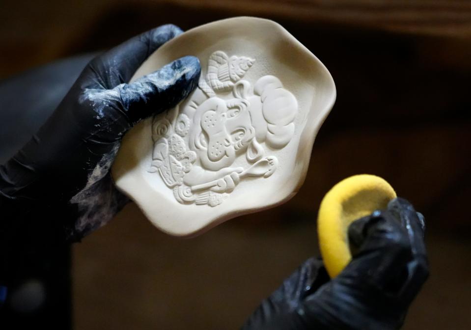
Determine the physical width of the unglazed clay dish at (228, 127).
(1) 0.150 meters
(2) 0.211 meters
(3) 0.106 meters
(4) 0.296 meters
(1)
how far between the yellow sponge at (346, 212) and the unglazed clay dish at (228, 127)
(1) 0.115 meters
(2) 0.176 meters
(1)
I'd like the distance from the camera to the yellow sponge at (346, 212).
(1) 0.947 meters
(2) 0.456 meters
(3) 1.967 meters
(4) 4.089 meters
(2)
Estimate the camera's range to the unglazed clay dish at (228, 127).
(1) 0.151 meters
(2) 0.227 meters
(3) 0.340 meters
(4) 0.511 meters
(4)
